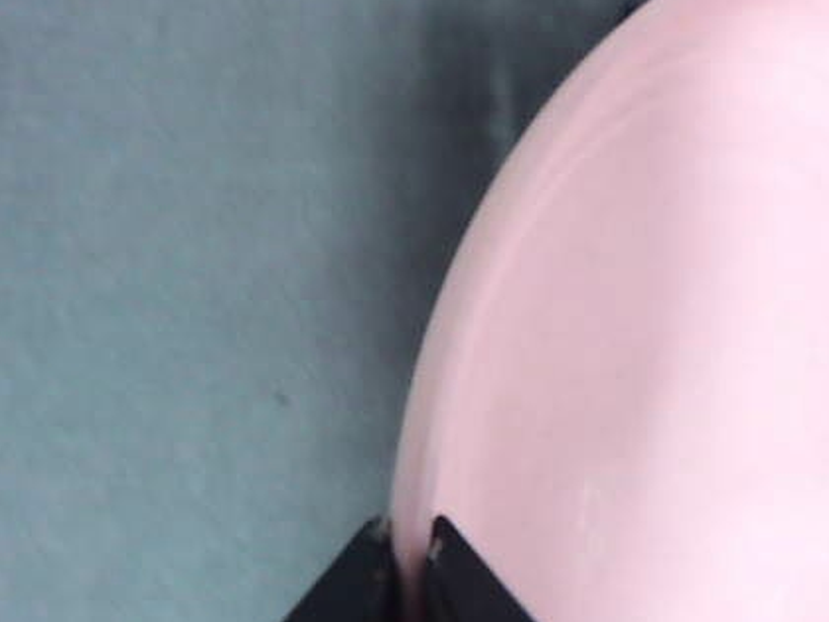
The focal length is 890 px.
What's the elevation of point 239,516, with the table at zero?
Its height is 0.0 cm.
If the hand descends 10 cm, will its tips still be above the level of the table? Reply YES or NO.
YES.
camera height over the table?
The camera is at 36.6 cm.
